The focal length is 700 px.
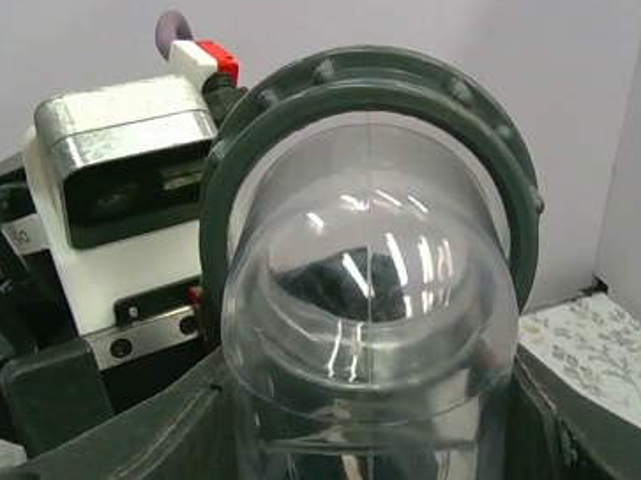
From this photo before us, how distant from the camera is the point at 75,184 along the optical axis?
0.170m

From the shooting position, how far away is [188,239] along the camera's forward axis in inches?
8.14

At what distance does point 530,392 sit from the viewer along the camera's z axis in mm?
107

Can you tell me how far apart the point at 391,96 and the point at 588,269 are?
1.016 meters

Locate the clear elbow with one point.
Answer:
(362, 309)

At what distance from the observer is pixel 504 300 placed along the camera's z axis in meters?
0.107

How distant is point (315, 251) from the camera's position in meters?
0.099

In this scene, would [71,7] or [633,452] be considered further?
[71,7]

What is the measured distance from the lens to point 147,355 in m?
0.199

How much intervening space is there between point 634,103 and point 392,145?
0.900 meters

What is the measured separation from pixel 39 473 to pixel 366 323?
0.142 ft

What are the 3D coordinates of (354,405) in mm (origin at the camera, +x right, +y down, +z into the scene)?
(5, 23, 95)

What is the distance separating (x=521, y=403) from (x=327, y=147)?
5.3 centimetres

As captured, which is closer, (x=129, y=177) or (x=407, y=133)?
(x=407, y=133)

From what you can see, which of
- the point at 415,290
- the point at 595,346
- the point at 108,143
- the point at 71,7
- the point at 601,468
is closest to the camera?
the point at 601,468

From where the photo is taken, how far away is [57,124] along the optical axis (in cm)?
17.2

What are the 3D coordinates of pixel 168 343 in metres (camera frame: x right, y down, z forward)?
(-0.043, 0.030, 0.202)

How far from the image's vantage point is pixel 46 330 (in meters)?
0.286
